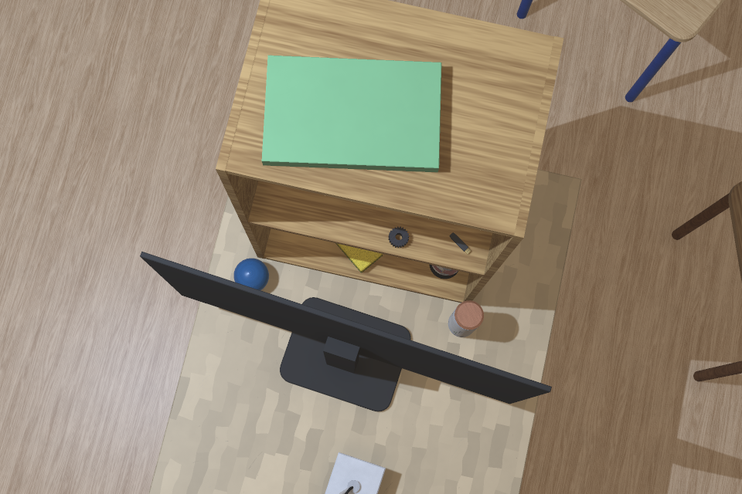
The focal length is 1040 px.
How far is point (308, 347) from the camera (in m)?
1.966
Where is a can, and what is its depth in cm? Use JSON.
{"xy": [465, 319], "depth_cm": 185.8}
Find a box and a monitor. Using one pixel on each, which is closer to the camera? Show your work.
Box: pixel (352, 113), depth: about 137.4 cm
Monitor: pixel (345, 344), depth: about 169.9 cm
Compare the depths: 137.4 < 169.9
Answer: box
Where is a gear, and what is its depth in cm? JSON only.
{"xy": [396, 241], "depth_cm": 167.2}
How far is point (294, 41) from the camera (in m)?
1.416
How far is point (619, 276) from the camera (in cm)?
276.2
